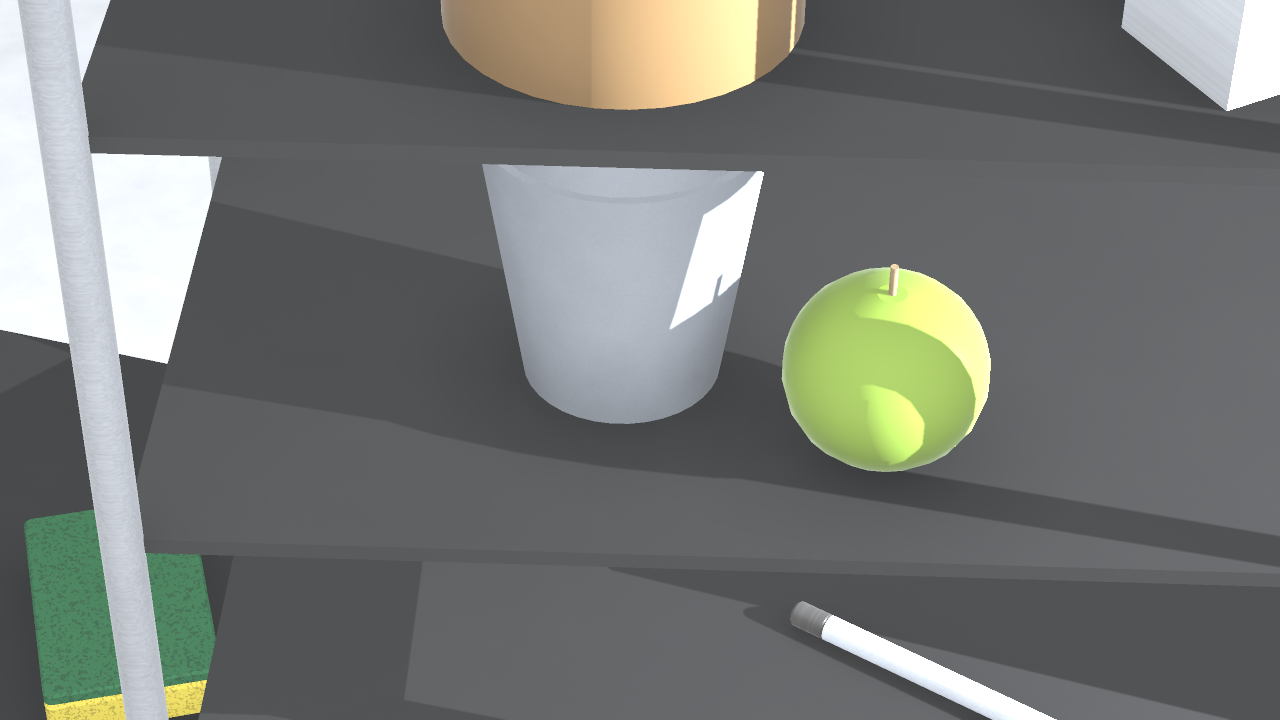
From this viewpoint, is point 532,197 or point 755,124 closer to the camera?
point 755,124

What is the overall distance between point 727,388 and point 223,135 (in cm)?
21.6

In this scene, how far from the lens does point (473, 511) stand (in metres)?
0.840

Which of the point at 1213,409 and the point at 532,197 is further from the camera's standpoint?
the point at 1213,409

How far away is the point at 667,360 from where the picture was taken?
0.855 metres

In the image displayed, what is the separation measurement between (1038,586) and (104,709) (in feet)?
1.323

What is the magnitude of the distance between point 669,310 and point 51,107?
0.207 metres

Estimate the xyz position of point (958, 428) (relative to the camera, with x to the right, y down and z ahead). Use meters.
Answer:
(0.096, 0.021, 0.832)

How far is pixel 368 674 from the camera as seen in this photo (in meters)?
0.989

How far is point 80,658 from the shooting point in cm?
117.0

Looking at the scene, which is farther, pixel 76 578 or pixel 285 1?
pixel 76 578

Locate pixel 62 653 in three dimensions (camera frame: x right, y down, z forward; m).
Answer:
(-0.245, 0.125, 1.172)

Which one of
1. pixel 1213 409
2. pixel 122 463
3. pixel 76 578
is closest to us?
pixel 122 463

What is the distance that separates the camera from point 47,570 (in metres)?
1.212

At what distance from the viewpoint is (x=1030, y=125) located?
0.746m

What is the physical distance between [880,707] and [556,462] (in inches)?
7.41

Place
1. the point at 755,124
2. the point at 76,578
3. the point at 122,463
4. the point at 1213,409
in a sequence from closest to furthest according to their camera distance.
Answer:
the point at 755,124 → the point at 122,463 → the point at 1213,409 → the point at 76,578

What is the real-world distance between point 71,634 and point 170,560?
59 millimetres

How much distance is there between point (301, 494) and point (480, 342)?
0.092m

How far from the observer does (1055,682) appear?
3.247 feet

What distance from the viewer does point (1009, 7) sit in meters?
0.794

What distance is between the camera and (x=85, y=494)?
1290mm

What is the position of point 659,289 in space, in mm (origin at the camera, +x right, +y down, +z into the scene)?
(6, -21, 831)
